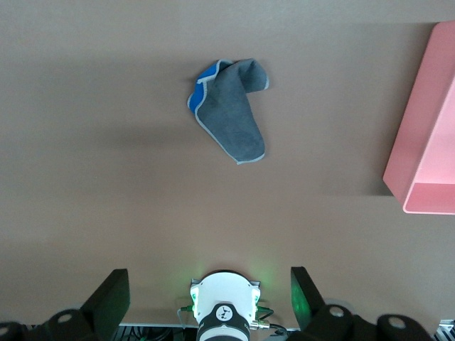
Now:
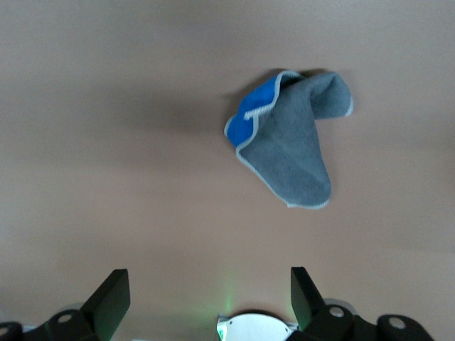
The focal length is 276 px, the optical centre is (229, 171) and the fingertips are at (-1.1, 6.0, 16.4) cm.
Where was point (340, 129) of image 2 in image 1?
[263, 99]
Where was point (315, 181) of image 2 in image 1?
[252, 139]
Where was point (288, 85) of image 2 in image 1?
[225, 68]
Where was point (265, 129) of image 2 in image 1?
[212, 94]
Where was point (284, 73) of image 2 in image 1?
[222, 60]
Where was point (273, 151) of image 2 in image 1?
[221, 117]
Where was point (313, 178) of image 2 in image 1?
[251, 137]
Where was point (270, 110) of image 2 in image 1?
[213, 78]
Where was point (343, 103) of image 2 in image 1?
[262, 79]
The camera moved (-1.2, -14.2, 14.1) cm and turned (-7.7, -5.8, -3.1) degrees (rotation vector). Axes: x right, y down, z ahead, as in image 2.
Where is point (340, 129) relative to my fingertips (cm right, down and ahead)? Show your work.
Match in image 1: (263, 99)
Lens distortion: small
Without the rotation = (263, 99) rotated by (7.7, 5.8, 3.1) degrees = (299, 59)
Parallax in y = 59 - 129 = -70 px
Pixels from centre = 59 - 171 = -112 px
Depth = (focal length · move down - pixels from centre · move ahead) / parallax = (276 · (-14.2) - (-112) · 14.1) / (-70) = (-3919.2 - (-1579.2)) / (-70) = -2340 / (-70) = 33.4 cm
Right of the camera ≈ 13.6 cm
Down from the camera ≈ -5.1 cm
Offset = (right, down, depth) - fingertips = (13.6, -5.1, 33.4) - (-1.1, 6.0, 16.4) = (14.7, -11.1, 17.0) cm
Between the fingers? no
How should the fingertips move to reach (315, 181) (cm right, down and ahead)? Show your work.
Match in image 1: (252, 139)
Lens distortion: small
Without the rotation = (252, 139) rotated by (7.7, 5.8, 3.1) degrees = (284, 102)
Parallax in y = 102 - 181 = -79 px
Pixels from centre = 102 - 171 = -69 px
Depth = (focal length · move down - pixels from centre · move ahead) / parallax = (276 · (-14.2) - (-69) · 14.1) / (-79) = (-3919.2 - (-972.9)) / (-79) = -2946.3 / (-79) = 37.3 cm
Right of the camera = (x - centre x) · depth / focal length = (315 - 229) · 37.3 / 276 = 11.6 cm
Down from the camera = (y - centre y) · depth / focal length = (181 - 171) · 37.3 / 276 = 1.4 cm
Offset = (right, down, depth) - fingertips = (11.6, 1.4, 37.3) - (-1.1, 6.0, 16.4) = (12.7, -4.6, 20.9) cm
Between the fingers? no
